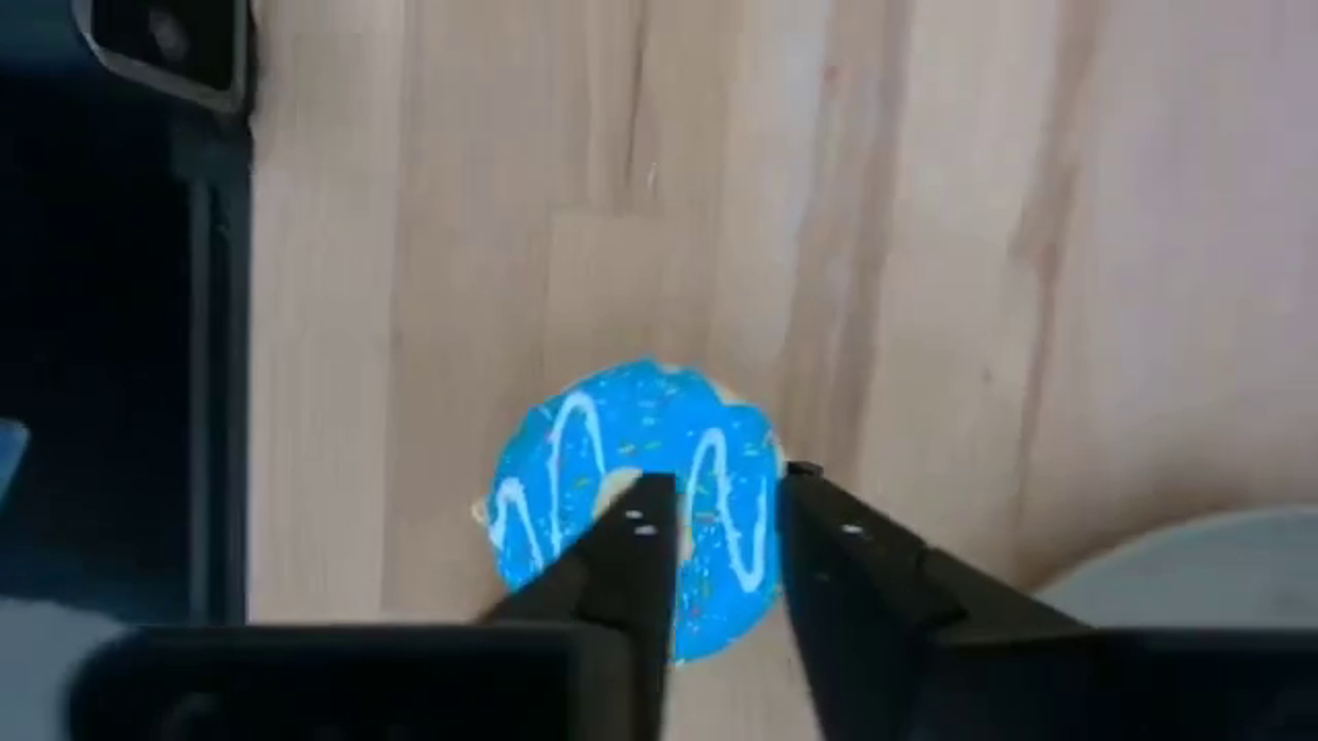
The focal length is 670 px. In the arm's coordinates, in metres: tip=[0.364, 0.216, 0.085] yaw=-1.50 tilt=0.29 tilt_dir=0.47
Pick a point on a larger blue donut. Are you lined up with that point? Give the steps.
Larger blue donut: at (651, 420)
Where the gripper would land: (731, 424)
Gap right in the picture ≈ -0.020 m
Gap up in the picture ≈ 0.001 m
Picture right, in the arm's axes = (cos(yaw), sin(yaw)) = (cos(-1.50), sin(-1.50)) = (0.071, -0.997)
Picture up, in the arm's axes = (-sin(yaw), cos(yaw)) = (0.997, 0.071)
Move = gap right × picture right + gap up × picture up = -0.020 × (0.071, -0.997) + 0.001 × (0.997, 0.071) = (0.000, 0.020) m
New position = tip + move = (0.364, 0.216) + (0.000, 0.020) = (0.364, 0.236) m
Length of the move = √(0.000² + 0.020²) = 0.02000 m
Lined up (within 0.02 m)? 0.02000 ≥ 0.02, so no
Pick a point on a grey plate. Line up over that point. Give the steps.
Grey plate: at (1220, 573)
Where the gripper would land: (731, 424)
Gap right in the picture ≈ 0.134 m
Gap up in the picture ≈ -0.043 m
Picture right, in the arm's axes = (cos(yaw), sin(yaw)) = (cos(-1.50), sin(-1.50)) = (0.071, -0.997)
Picture up, in the arm's axes = (-sin(yaw), cos(yaw)) = (0.997, 0.071)
Move = gap right × picture right + gap up × picture up = 0.134 × (0.071, -0.997) + (-0.043) × (0.997, 0.071) = (-0.033, -0.137) m
New position = tip + move = (0.364, 0.216) + (-0.033, -0.137) = (0.331, 0.079) m
Length of the move = √((-0.033)² + (-0.137)²) = 0.141 m
Lined up before the move (within 0.02 m)? 0.141 ≥ 0.02, so no
